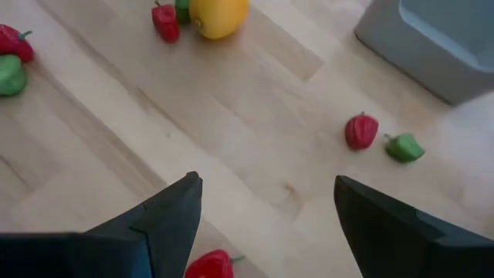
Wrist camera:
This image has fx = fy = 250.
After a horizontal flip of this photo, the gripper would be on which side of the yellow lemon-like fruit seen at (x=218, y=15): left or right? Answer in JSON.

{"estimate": "left"}

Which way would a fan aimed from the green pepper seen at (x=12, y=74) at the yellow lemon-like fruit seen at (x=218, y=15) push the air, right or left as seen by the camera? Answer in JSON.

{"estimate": "right"}

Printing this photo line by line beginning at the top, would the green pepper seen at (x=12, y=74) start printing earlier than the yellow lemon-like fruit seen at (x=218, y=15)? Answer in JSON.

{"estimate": "no"}

